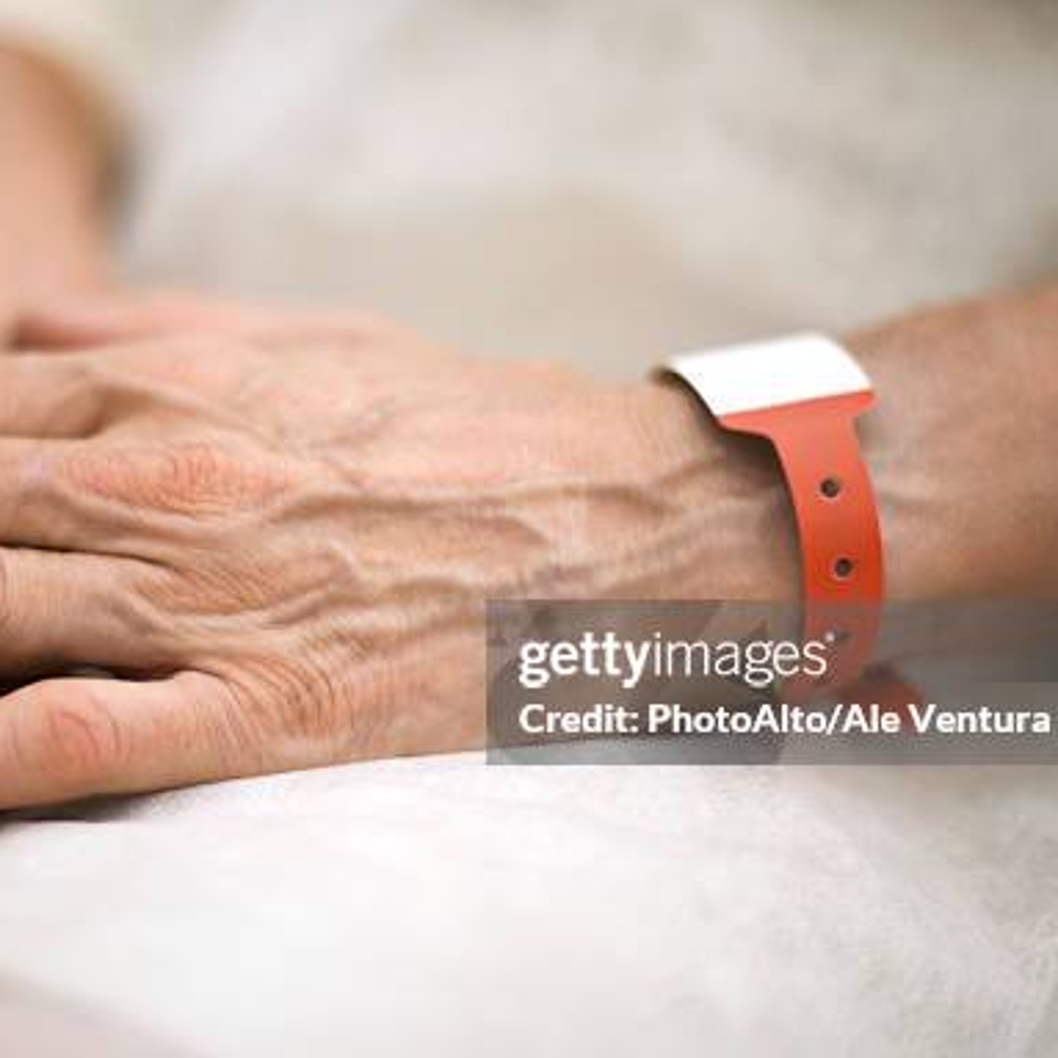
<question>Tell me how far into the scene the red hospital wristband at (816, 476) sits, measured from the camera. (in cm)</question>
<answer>33.0 cm</answer>
